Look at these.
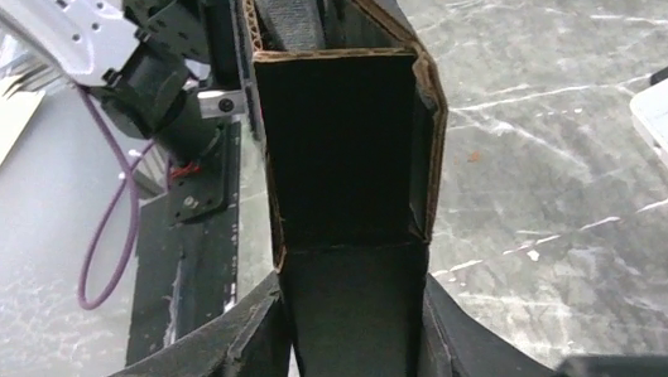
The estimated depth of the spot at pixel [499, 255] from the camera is 15.4 inches.
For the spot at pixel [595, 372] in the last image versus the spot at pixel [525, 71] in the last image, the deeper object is the spot at pixel [525, 71] in the last image.
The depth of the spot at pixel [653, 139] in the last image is 14.3 inches.
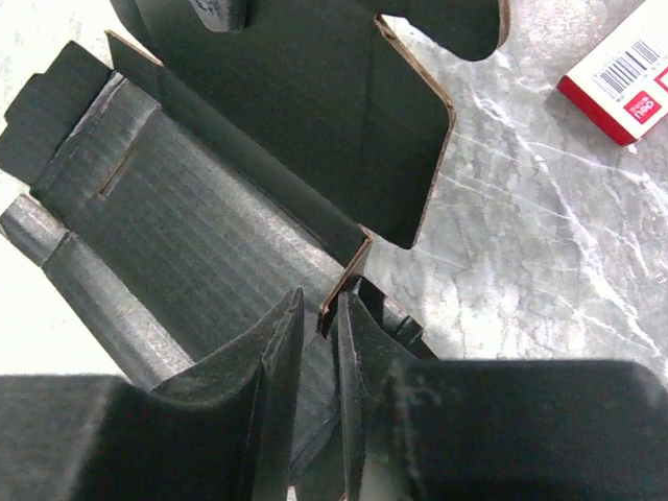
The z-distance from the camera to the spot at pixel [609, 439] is 1.2 inches.
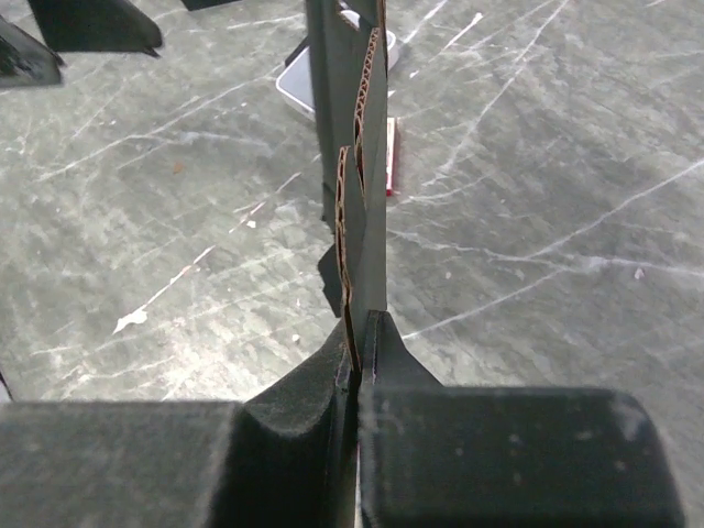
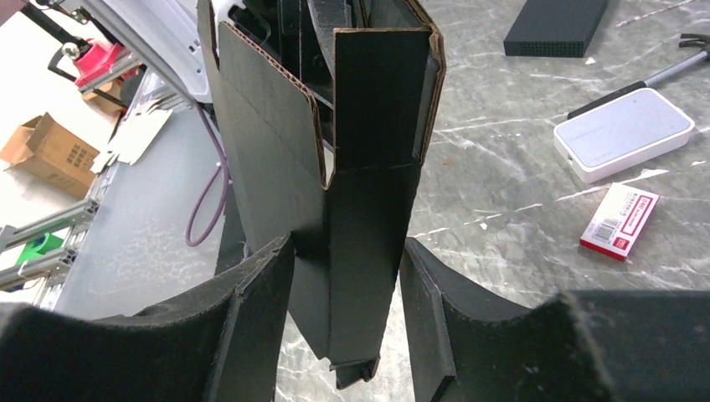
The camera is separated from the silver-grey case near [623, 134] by 14.2 inches.
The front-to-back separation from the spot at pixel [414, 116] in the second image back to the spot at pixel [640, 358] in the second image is 3.3 inches.
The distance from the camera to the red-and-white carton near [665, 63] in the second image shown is 6.7 inches.
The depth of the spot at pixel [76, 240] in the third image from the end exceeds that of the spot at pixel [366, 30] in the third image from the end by 4.8 inches.
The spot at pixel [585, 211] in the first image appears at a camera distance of 14.9 inches.
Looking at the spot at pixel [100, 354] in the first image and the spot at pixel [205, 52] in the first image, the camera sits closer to the spot at pixel [205, 52] in the first image.
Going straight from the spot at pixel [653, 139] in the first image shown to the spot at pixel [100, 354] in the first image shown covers 20.2 inches.
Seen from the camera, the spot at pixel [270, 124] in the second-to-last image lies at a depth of 18.0 inches.
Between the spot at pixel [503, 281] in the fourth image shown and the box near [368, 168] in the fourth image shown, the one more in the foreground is the box near [368, 168] in the fourth image shown.
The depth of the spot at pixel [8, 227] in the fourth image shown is 33.7 inches.
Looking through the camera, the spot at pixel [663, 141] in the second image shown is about 7.2 inches away.
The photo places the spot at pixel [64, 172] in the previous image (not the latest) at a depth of 19.7 inches.
